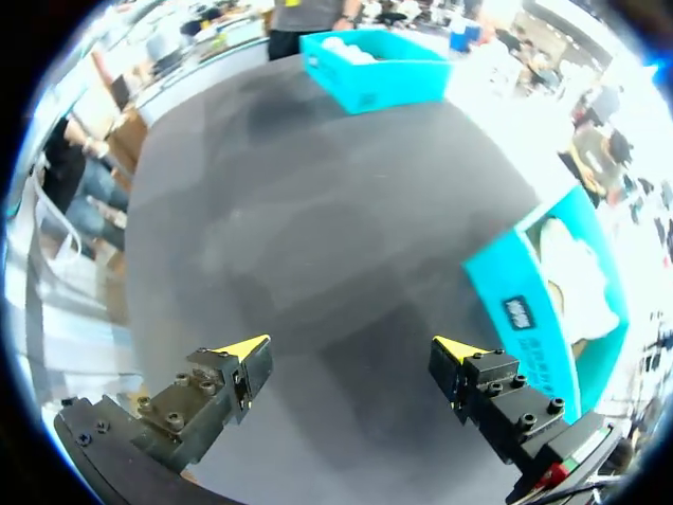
[INFO] closest between the spot at pixel x=272, y=321 and the spot at pixel x=439, y=172: The spot at pixel x=272, y=321
[INFO] closest between the spot at pixel x=299, y=145 and the worktop located at x=315, y=211: The worktop located at x=315, y=211
[INFO] closest between the spot at pixel x=194, y=231 and the spot at pixel x=231, y=403: The spot at pixel x=231, y=403
[INFO] line length the worktop located at x=315, y=211 to the spot at pixel x=272, y=321: 187 millimetres
[INFO] range the spot at pixel x=352, y=265 to the spot at pixel x=224, y=291: 209 millimetres
